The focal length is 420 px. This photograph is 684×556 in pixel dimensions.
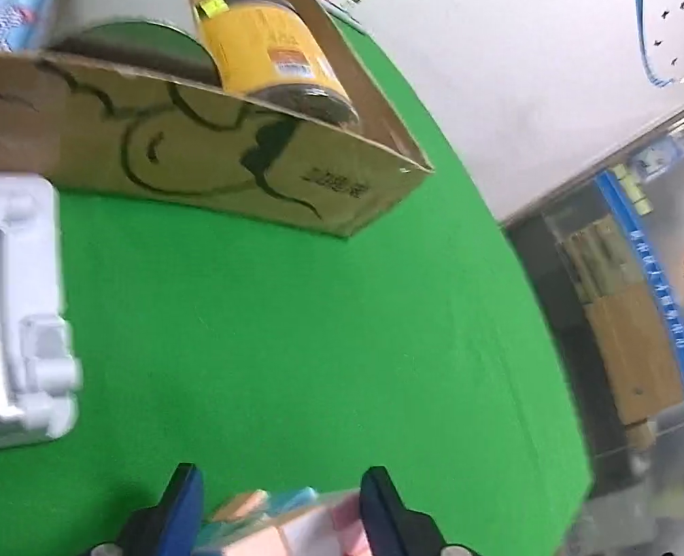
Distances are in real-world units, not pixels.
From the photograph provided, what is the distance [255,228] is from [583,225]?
2329mm

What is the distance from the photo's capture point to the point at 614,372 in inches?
72.94

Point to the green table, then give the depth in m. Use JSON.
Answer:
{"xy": [278, 334], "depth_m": 0.196}

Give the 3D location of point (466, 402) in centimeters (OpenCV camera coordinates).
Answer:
(9.6, 9.0, 30.0)

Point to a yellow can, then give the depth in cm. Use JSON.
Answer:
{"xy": [278, 50], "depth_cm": 17.0}

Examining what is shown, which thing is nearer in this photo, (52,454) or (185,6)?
(52,454)

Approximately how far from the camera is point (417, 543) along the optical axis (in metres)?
0.074

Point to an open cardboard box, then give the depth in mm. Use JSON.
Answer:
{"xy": [209, 165], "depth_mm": 175}

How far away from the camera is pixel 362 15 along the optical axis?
95.4 centimetres

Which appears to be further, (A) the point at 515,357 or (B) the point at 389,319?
(A) the point at 515,357

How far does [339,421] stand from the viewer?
0.196 metres

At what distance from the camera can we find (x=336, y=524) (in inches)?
3.94

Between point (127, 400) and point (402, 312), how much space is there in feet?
0.661

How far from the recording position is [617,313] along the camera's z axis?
6.169 ft

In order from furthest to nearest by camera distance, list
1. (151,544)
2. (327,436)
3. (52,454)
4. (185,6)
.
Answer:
(327,436) → (185,6) → (52,454) → (151,544)

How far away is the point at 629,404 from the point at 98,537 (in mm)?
2367

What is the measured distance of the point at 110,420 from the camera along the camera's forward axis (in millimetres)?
119

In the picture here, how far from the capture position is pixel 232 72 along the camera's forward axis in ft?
0.532

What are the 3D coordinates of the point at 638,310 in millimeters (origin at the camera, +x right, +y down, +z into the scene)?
(1560, 77, 1795)

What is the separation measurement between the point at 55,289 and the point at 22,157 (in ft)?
0.189
